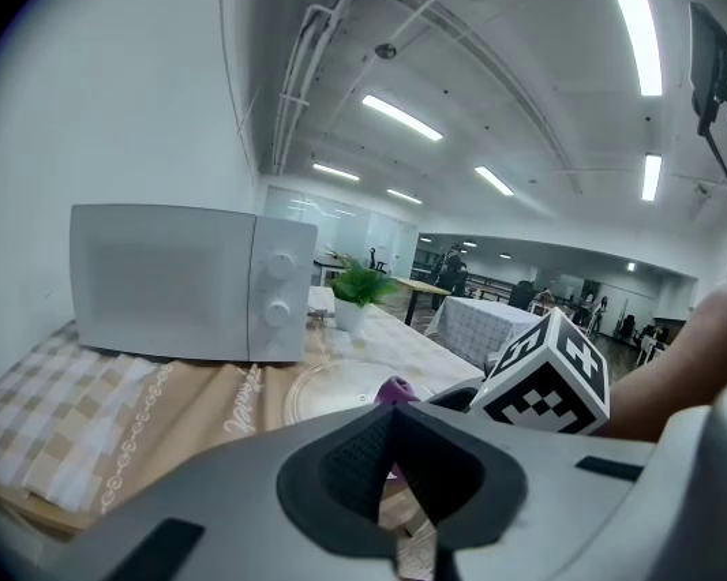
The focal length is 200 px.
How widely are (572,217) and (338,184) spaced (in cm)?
593.8

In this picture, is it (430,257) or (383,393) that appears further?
(430,257)

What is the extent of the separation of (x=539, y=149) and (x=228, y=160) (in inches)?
182.72

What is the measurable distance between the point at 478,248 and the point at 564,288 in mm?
2521

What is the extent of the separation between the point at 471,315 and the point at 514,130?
3443 mm

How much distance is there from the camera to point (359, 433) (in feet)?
0.239

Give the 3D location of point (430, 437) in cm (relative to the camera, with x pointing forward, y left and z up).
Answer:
(7.0, -2.6, -6.1)

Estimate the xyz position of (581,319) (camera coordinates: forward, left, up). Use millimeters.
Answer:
(3089, -4822, -595)

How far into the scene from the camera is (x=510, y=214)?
14.357 feet

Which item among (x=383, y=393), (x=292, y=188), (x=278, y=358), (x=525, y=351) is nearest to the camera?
(x=525, y=351)

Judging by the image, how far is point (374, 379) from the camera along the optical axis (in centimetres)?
36.4

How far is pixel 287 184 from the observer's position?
204.99 inches

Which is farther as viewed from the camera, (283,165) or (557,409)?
(283,165)

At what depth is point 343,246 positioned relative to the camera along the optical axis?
5.863 meters

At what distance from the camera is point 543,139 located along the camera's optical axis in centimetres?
209.6

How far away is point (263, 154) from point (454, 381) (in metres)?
5.590

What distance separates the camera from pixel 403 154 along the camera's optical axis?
4.373 metres

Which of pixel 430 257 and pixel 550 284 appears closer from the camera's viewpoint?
pixel 550 284

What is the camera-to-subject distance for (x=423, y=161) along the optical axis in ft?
14.449

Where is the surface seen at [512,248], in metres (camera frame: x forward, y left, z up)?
(4.500, -3.811, 1.140)

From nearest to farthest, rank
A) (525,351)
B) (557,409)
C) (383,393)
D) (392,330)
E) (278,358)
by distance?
(557,409), (525,351), (383,393), (278,358), (392,330)

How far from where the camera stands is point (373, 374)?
38.2cm

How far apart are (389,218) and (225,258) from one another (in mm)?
6108
